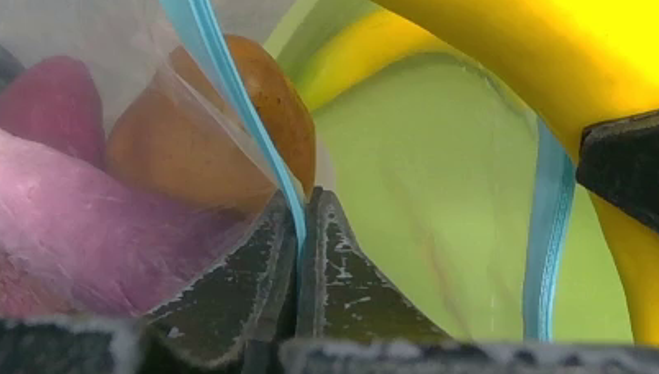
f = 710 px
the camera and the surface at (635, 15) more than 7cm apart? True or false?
true
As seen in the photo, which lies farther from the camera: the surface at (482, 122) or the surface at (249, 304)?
surface at (482, 122)
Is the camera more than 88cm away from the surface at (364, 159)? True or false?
false
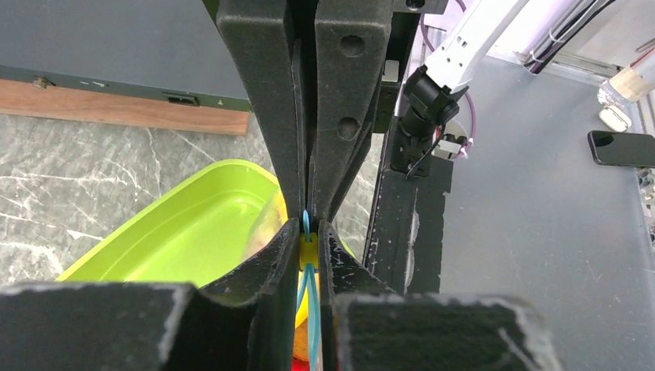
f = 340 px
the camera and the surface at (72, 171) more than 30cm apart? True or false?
true
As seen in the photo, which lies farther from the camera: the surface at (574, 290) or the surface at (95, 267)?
surface at (574, 290)
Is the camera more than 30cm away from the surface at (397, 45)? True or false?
false
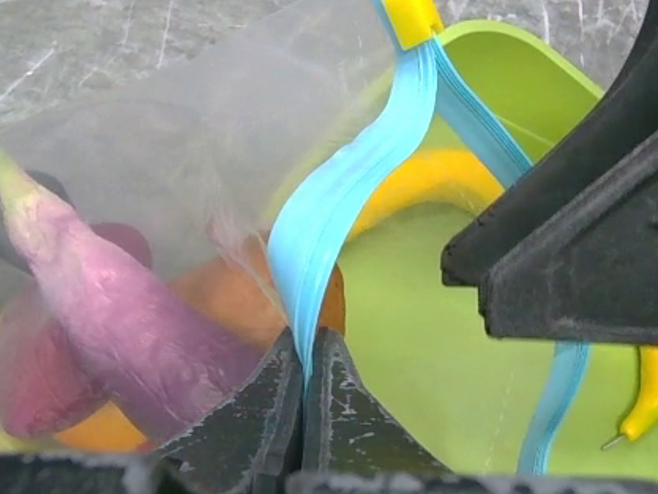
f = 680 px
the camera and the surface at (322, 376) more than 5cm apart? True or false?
true
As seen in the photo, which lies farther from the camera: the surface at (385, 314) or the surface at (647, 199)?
surface at (385, 314)
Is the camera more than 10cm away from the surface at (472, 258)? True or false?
true
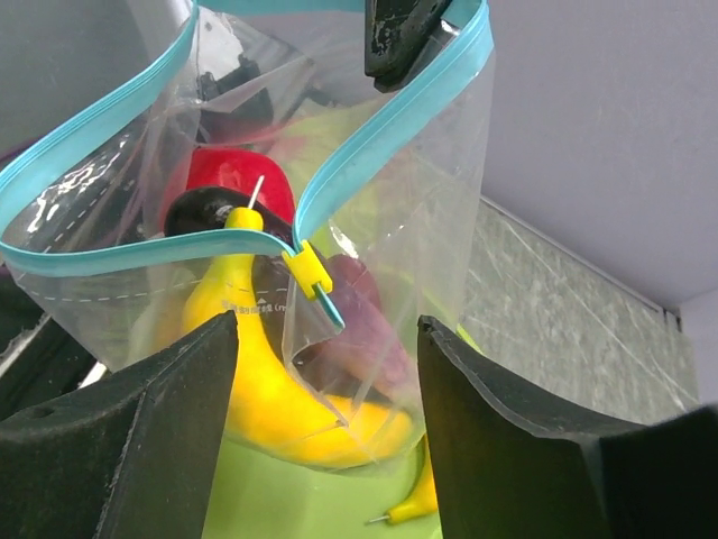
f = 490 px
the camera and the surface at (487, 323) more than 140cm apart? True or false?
false
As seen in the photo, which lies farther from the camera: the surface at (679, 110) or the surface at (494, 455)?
surface at (679, 110)
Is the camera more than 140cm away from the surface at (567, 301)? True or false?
false
